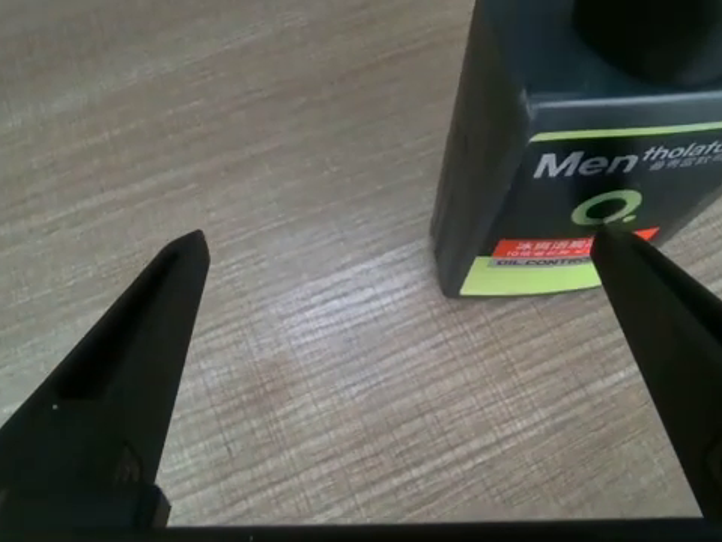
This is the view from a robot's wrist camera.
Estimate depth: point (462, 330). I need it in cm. Roughly 17.7cm.
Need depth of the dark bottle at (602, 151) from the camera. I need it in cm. 9.5cm, roughly.
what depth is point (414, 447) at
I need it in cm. Maybe 16.5cm.
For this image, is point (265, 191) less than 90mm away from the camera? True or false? false
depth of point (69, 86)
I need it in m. Around 0.223m.
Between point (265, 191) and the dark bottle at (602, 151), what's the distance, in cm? Around 13.7cm, point to point.
